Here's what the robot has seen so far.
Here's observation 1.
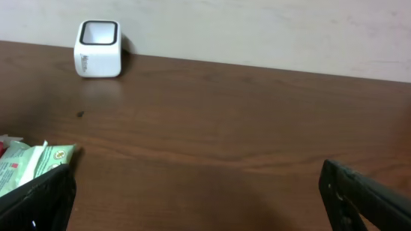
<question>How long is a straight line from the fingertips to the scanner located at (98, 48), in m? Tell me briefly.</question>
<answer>About 0.436 metres from the scanner located at (98, 48).</answer>
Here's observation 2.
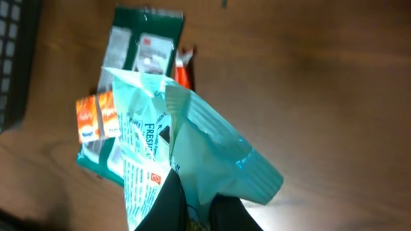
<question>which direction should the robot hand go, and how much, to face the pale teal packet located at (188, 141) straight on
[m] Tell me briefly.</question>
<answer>0.001 metres to the left and 0.021 metres up should do it.</answer>
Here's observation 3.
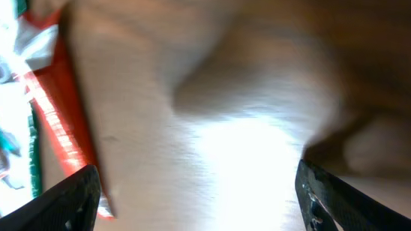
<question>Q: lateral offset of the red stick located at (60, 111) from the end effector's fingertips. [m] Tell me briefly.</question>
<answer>Should be 0.074 metres to the left.</answer>
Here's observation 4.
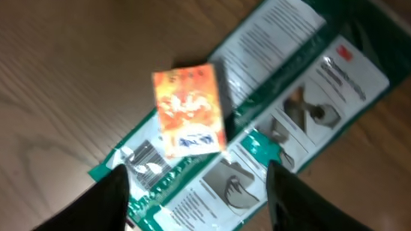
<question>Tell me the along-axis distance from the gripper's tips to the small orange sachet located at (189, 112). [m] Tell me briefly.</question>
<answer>The small orange sachet located at (189, 112): 0.111 metres.</answer>
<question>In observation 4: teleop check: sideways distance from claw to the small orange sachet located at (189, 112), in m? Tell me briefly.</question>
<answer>Something like 0.004 metres to the left.</answer>
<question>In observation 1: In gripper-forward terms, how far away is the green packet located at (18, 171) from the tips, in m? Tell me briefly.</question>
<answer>That'd be 0.128 metres.</answer>
